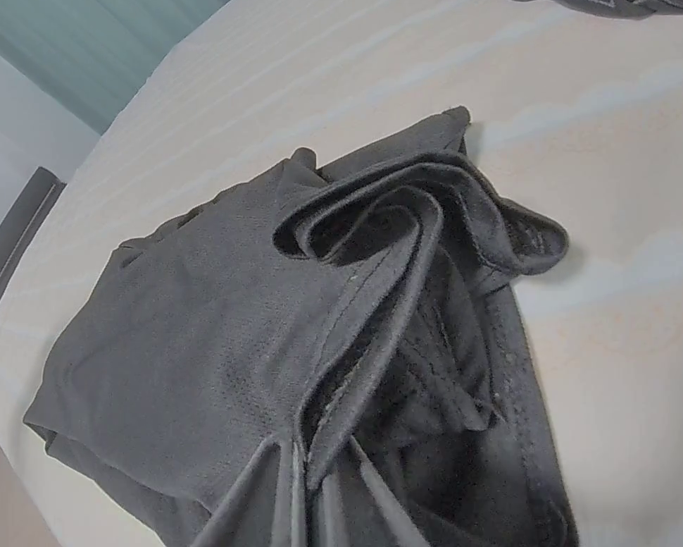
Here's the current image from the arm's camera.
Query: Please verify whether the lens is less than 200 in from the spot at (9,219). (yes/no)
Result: Yes.
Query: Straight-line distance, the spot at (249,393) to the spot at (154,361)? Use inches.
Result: 2.7 in.
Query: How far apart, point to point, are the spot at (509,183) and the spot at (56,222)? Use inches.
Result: 38.0 in.
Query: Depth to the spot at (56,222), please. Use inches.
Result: 28.6 in.
